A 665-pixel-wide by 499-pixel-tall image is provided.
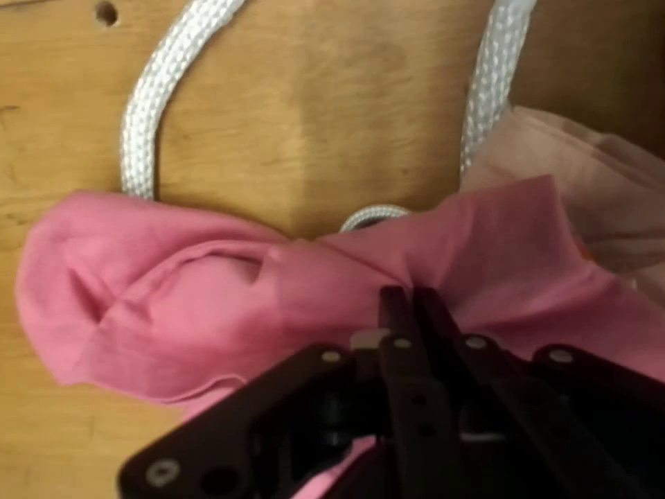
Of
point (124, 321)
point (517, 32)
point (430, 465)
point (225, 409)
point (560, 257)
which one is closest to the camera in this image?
point (430, 465)

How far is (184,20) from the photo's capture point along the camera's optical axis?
0.627 ft

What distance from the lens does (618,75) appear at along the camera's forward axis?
179mm

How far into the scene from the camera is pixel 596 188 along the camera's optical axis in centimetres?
17.4

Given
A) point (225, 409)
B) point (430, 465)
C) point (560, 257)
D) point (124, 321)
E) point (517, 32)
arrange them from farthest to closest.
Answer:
point (124, 321)
point (517, 32)
point (560, 257)
point (225, 409)
point (430, 465)

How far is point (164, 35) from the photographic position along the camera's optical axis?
198 mm

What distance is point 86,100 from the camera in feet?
0.698

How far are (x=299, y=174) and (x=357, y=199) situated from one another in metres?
0.026

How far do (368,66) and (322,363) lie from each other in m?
0.121

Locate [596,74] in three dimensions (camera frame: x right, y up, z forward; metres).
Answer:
(0.091, 0.061, 0.180)

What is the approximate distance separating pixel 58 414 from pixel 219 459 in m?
0.241

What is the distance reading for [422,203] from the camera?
0.673 ft

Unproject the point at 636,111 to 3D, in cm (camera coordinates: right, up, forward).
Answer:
(10.6, 4.8, 18.2)

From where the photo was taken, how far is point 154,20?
0.645ft

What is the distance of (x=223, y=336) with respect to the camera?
18.9cm

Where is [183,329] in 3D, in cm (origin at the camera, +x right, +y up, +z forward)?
(-5.7, -3.1, 19.5)

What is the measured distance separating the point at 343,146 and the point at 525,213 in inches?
2.98

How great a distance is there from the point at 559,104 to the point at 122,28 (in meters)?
0.169

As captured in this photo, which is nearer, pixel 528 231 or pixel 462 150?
pixel 528 231

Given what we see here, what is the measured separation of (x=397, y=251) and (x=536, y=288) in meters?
0.044

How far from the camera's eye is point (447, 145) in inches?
7.71

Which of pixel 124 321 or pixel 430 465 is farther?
pixel 124 321

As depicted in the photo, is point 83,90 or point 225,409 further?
point 83,90
